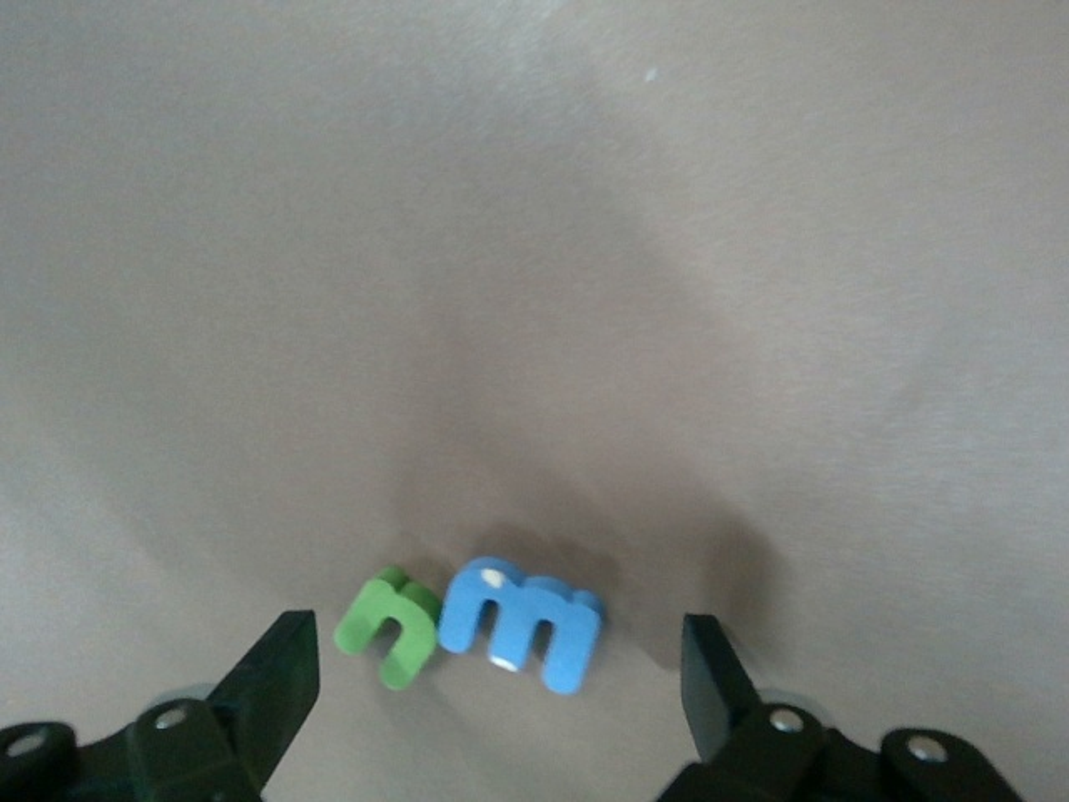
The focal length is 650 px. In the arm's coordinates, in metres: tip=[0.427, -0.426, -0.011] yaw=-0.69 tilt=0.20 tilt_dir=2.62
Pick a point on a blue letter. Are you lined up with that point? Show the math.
Blue letter: at (537, 600)
Going straight down, the gripper lands at: (499, 653)
Gap right in the image ≈ 0.013 m
Gap up in the image ≈ 0.021 m
Image right, in the arm's axes = (cos(yaw), sin(yaw)) = (cos(-0.69), sin(-0.69)) = (0.771, -0.637)
Image up, in the arm's axes = (-sin(yaw), cos(yaw)) = (0.637, 0.771)
Move = gap right * image right + gap up * image up = 0.013 * (0.771, -0.637) + 0.021 * (0.637, 0.771) = (0.023, 0.008) m
New position = tip + move = (0.427, -0.426) + (0.023, 0.008) = (0.450, -0.418) m
Length of the move = sqrt(0.023^2 + 0.008^2) = 0.024 m
Lined up (within 0.02 m)? 0.024 >= 0.02, so no
